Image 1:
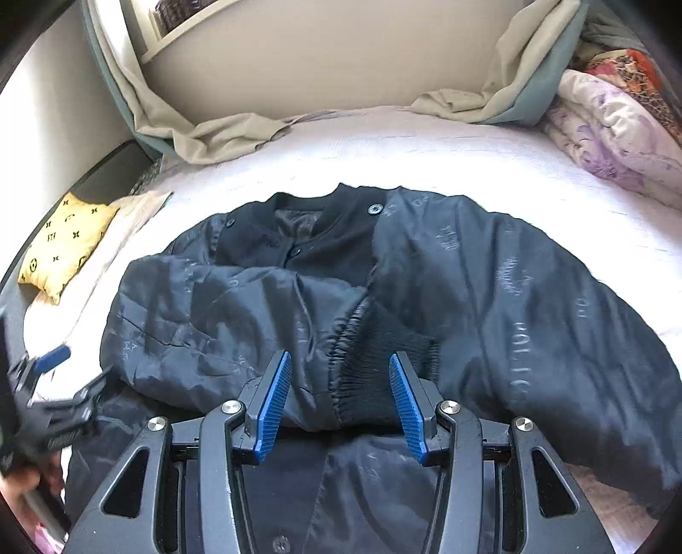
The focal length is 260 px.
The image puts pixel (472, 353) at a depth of 14 cm.
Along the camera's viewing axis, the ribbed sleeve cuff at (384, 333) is 17 cm out.
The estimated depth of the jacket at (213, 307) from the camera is 23 cm.
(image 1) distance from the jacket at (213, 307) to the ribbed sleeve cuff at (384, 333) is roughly 16 cm
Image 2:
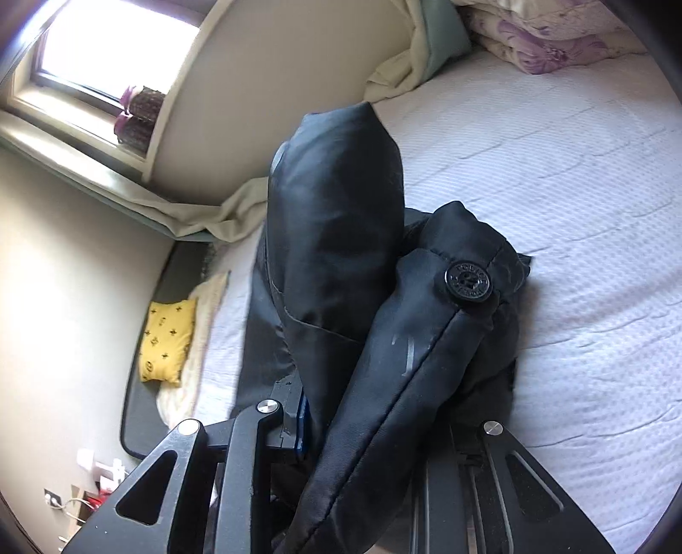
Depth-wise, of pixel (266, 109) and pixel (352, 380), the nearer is pixel (352, 380).
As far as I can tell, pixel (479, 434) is 6 cm from the camera.
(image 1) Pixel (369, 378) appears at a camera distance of 16 cm.
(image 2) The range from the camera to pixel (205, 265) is 122 cm.
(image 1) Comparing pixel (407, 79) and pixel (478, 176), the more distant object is pixel (407, 79).
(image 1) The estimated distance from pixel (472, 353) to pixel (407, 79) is 77 cm.
